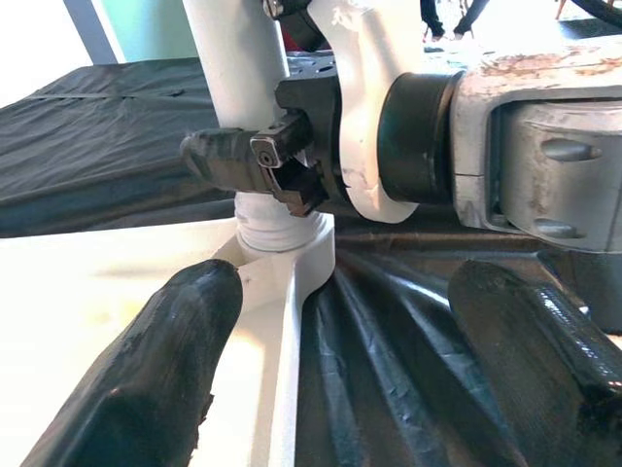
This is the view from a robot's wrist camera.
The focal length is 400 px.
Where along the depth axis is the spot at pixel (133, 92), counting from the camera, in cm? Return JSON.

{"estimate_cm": 43.4}

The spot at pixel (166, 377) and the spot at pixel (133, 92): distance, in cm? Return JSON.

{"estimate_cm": 44.9}

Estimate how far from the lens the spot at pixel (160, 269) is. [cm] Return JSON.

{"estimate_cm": 20.4}

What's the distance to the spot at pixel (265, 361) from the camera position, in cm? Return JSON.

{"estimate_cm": 16.1}

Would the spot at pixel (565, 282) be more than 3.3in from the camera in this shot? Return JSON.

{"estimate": true}

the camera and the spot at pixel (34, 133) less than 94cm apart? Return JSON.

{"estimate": true}

